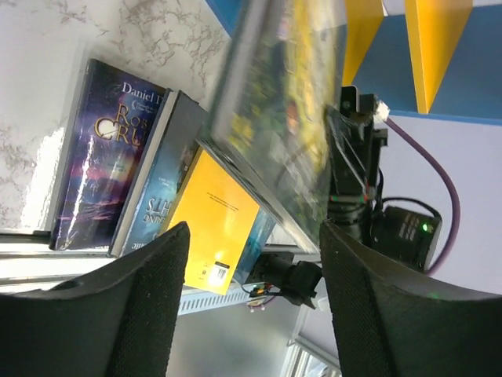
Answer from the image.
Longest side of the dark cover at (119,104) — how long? I make the dark cover at (119,104) about 21.4 cm.
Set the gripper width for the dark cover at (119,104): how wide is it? About 7.5 cm.
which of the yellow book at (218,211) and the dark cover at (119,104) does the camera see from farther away The yellow book is more distant.
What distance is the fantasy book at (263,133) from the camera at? That's 13.3 cm.
